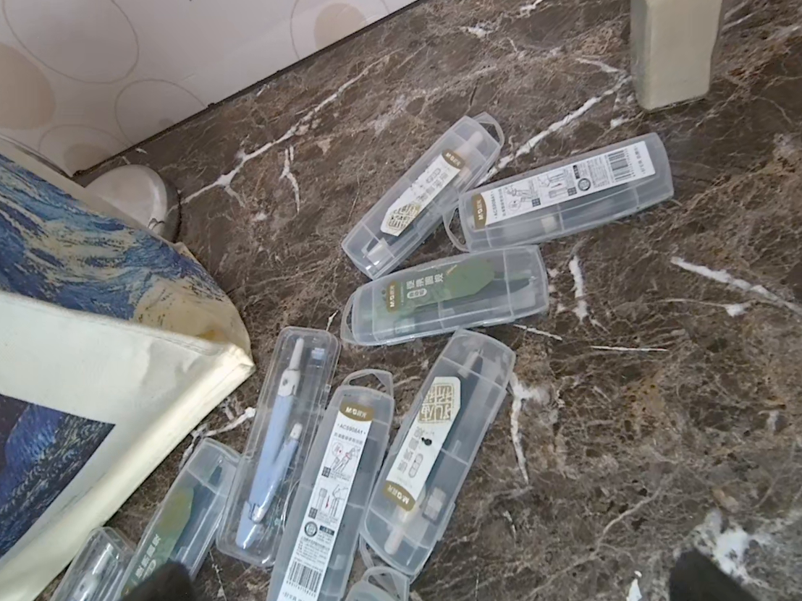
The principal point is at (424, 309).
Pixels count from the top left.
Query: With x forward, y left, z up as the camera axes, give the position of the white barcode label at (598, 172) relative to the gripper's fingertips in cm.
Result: 20.0, -10.2, 12.7
